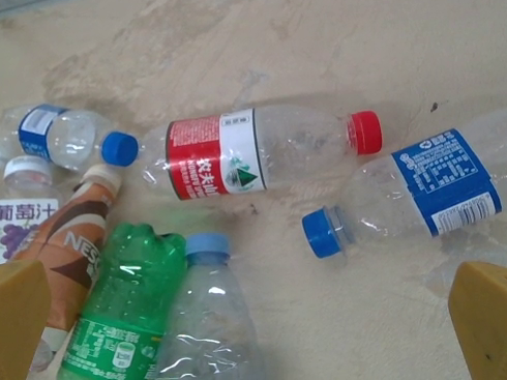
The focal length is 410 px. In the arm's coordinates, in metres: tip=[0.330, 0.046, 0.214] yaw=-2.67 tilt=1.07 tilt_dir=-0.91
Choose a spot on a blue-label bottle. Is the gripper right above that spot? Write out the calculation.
Blue-label bottle: pixel (435, 187)
Going straight down, the gripper lands at: (352, 352)
Offset right in the picture: about 0.064 m
Offset up in the picture: about 0.079 m
Picture right, in the arm's axes = (cos(yaw), sin(yaw)) = (cos(-2.67), sin(-2.67)) = (-0.891, -0.454)
Picture up, in the arm's axes = (-sin(yaw), cos(yaw)) = (0.454, -0.891)
Move = offset right * picture right + offset up * picture up = 0.064 * (-0.891, -0.454) + 0.079 * (0.454, -0.891) = (-0.021, -0.099) m
New position = tip + move = (0.330, 0.046) + (-0.021, -0.099) = (0.309, -0.053) m
Length of the move = sqrt((-0.021)^2 + (-0.099)^2) = 0.101 m
Lined up (within 0.02 m)? 0.101 >= 0.02, so no
